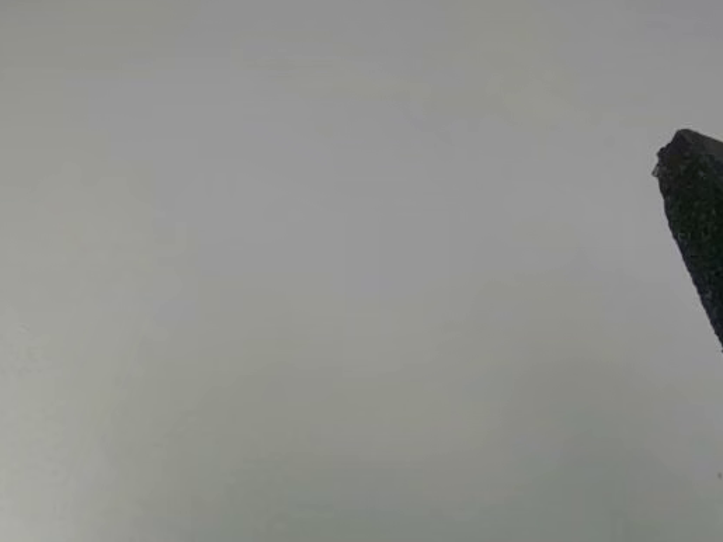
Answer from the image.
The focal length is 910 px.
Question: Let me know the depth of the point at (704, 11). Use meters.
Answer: 0.426 m

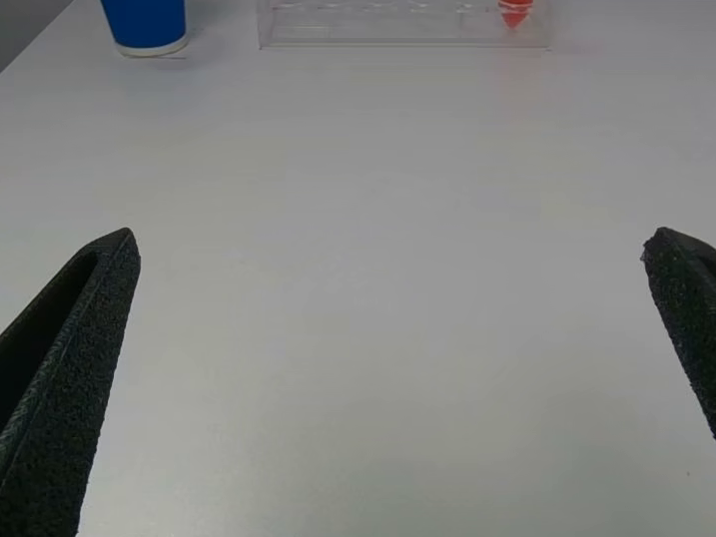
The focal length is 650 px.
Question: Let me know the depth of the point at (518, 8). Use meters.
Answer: 0.518 m

